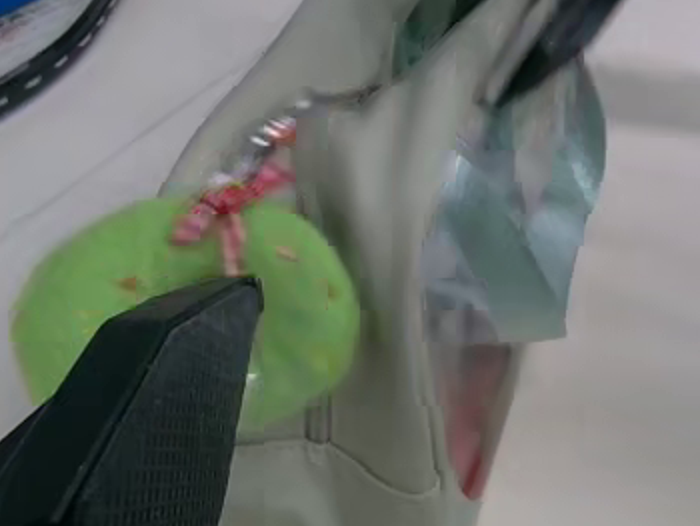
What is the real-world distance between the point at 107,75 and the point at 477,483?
1.252 feet

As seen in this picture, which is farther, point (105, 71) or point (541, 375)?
point (105, 71)

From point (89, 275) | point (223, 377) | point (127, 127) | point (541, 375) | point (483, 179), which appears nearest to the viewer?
point (223, 377)

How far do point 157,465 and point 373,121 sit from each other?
139 mm

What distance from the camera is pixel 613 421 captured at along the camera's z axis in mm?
306

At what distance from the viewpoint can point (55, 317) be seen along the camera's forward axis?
0.171 meters

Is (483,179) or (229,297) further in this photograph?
(483,179)

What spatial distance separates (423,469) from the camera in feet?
0.707

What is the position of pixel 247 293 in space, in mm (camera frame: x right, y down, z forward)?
(-13, 4, 102)

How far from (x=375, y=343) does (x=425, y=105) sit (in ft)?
0.210

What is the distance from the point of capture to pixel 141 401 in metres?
0.072

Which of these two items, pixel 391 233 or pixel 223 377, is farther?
pixel 391 233

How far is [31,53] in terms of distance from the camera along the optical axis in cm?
53.3

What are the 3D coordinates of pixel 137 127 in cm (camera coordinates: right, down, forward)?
(-12.4, -8.0, 48.2)

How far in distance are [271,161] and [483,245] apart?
2.38 inches

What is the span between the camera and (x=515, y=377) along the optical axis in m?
0.323

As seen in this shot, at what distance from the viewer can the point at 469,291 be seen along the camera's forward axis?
0.217 meters

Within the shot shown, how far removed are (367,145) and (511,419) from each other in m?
0.158

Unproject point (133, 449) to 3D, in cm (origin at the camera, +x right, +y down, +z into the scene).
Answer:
(-1.8, 1.6, 7.0)

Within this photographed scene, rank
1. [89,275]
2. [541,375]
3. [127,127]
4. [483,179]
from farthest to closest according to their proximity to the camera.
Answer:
[127,127]
[541,375]
[483,179]
[89,275]

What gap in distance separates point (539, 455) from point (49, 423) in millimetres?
255

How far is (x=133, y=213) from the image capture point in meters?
0.184

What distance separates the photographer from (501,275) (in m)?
0.218
